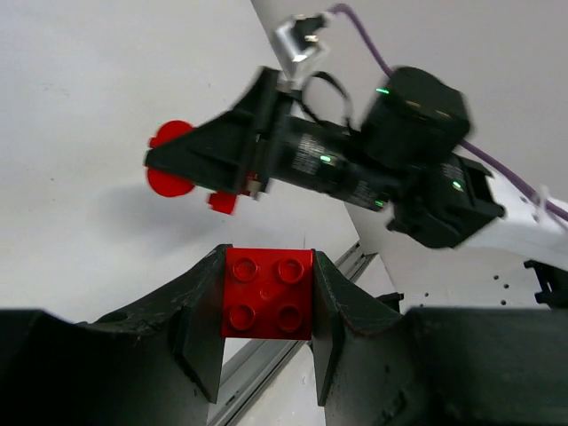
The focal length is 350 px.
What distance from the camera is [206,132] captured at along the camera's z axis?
27.0 cm

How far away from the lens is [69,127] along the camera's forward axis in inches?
15.48

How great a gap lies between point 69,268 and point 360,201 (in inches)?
11.46

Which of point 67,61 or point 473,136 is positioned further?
point 473,136

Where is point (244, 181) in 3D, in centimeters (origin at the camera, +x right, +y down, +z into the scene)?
(-3.1, -2.8, 27.8)

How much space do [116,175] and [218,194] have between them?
19.4cm

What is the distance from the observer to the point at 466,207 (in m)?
0.286

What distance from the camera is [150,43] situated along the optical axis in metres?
0.537

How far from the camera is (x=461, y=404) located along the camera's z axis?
0.029 metres

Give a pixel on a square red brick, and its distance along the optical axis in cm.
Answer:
(267,293), 12.3 cm

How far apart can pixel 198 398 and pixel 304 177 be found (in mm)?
219

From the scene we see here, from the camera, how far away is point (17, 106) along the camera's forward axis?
0.358 metres

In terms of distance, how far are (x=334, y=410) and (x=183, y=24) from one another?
68.9cm

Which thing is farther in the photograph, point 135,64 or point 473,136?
point 473,136

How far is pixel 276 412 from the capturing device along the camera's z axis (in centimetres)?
47.7

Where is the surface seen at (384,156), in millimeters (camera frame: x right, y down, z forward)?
(76, -45, 263)

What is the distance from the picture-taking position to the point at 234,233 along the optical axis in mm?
537
